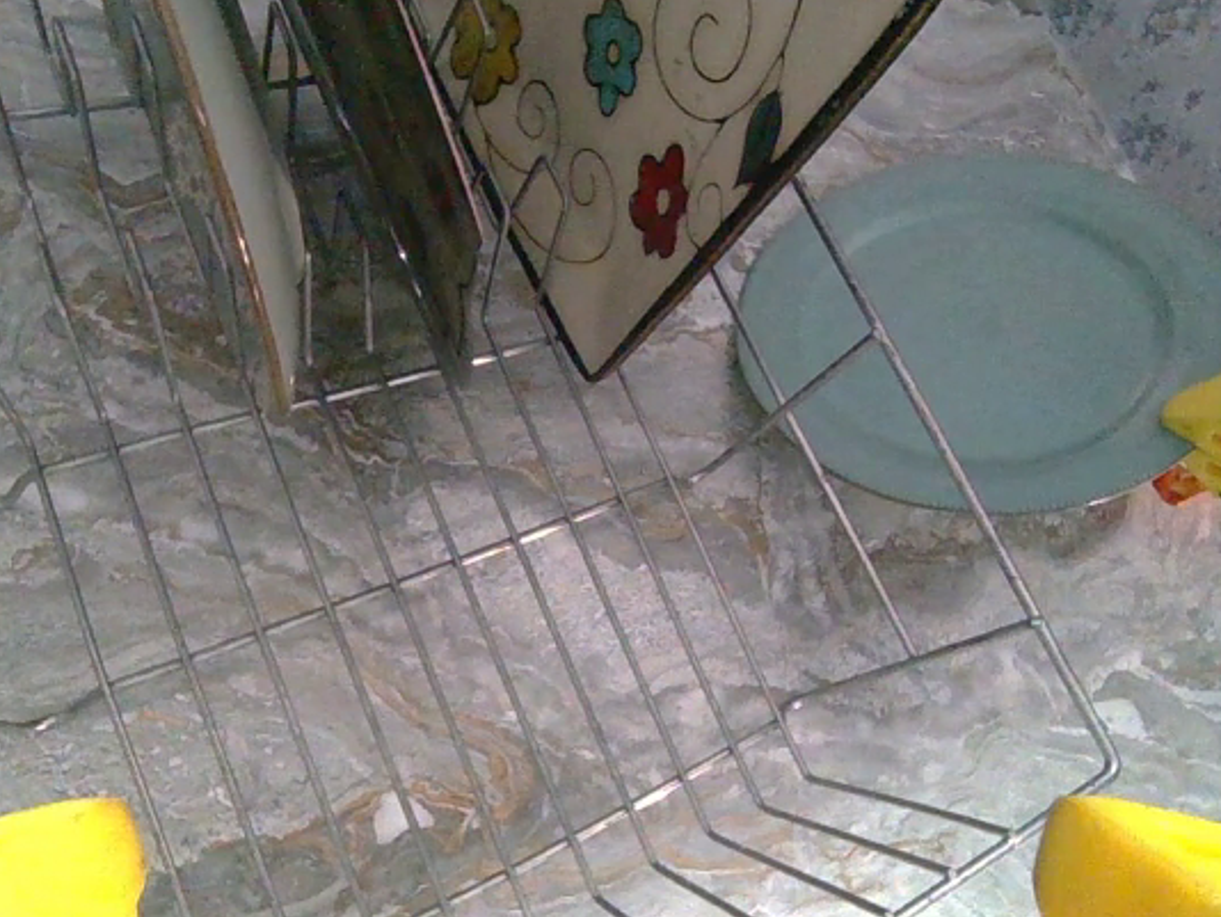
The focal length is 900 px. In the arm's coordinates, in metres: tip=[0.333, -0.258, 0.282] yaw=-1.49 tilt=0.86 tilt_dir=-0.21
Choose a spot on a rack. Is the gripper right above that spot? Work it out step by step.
Rack: at (469, 714)
Where the gripper would land: (361, 856)
Gap right in the image ≈ 0.037 m
Gap up in the image ≈ 0.053 m
Image right, in the arm's axes = (cos(yaw), sin(yaw)) = (cos(-1.49), sin(-1.49)) = (0.081, -0.997)
Image up, in the arm's axes = (-sin(yaw), cos(yaw)) = (0.997, 0.081)
Move = gap right · image right + gap up · image up = 0.037 · (0.081, -0.997) + 0.053 · (0.997, 0.081) = (0.056, -0.033) m
Target = tip + move = (0.333, -0.258) + (0.056, -0.033) = (0.389, -0.291) m
Distance to move = √(0.056² + (-0.033)²) = 0.065 m
Lined up (within 0.02 m)? 0.065 ≥ 0.02, so no
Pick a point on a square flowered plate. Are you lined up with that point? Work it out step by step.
Square flowered plate: at (673, 88)
Where the gripper would land: (361, 856)
Gap right in the image ≈ 0.070 m
Gap up in the image ≈ 0.242 m
Image right, in the arm's axes = (cos(yaw), sin(yaw)) = (cos(-1.49), sin(-1.49)) = (0.081, -0.997)
Image up, in the arm's axes = (-sin(yaw), cos(yaw)) = (0.997, 0.081)
Move = gap right · image right + gap up · image up = 0.070 · (0.081, -0.997) + 0.242 · (0.997, 0.081) = (0.247, -0.050) m
Target = tip + move = (0.333, -0.258) + (0.247, -0.050) = (0.580, -0.308) m
Distance to move = √(0.247² + (-0.050)²) = 0.252 m
Lined up (within 0.02 m)? 0.252 ≥ 0.02, so no
